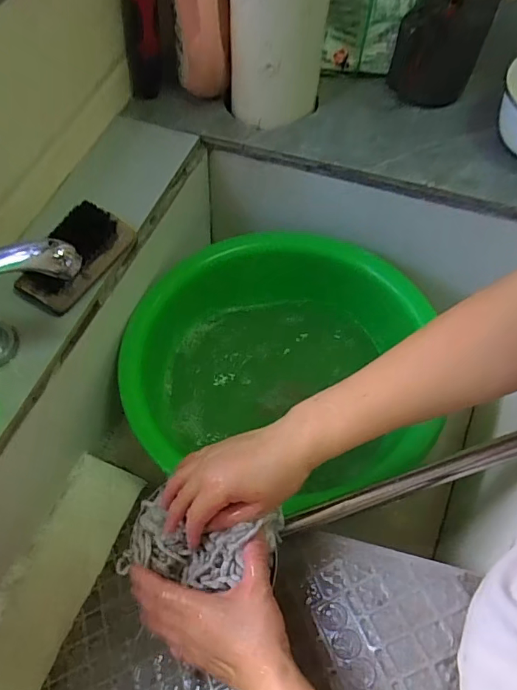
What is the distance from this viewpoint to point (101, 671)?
425 millimetres

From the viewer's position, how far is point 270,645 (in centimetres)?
31.6

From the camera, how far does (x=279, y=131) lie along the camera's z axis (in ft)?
2.155

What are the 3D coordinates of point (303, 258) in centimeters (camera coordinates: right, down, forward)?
(5.2, -10.2, 66.2)

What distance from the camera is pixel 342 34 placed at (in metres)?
0.677

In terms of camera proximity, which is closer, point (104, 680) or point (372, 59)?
point (104, 680)

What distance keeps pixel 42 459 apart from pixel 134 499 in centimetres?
12.5

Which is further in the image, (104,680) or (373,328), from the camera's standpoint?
(373,328)

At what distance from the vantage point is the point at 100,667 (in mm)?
428

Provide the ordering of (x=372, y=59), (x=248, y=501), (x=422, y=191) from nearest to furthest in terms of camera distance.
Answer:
(x=248, y=501), (x=422, y=191), (x=372, y=59)

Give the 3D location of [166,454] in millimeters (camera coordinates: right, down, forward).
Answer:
(-102, 122, 490)

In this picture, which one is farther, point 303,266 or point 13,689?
point 303,266

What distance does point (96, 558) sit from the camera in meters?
0.518

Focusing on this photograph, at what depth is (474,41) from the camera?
0.640 m

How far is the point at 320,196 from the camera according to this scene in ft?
2.234

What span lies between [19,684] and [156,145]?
0.674m

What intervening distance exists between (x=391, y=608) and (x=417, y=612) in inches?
0.80

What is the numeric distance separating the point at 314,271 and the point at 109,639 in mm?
513

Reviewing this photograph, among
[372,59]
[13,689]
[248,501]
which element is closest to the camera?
[248,501]

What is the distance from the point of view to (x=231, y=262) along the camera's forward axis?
653mm

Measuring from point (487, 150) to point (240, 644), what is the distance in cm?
59.9

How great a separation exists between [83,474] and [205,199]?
1.361ft

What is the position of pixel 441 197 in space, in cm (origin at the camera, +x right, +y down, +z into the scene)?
(20.3, -15.8, 61.3)
